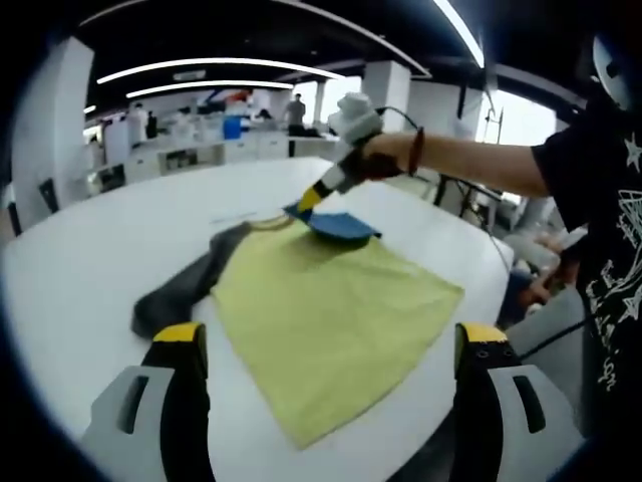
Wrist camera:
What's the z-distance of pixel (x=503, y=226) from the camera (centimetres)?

About 188.5 centimetres.

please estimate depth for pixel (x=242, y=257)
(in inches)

It's roughly 14.2 inches from the lens.

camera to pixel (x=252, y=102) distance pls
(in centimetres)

It's 513.9 centimetres away.

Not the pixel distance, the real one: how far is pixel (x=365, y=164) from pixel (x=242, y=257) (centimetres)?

I get 26.1 centimetres.

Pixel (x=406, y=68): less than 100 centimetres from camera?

no

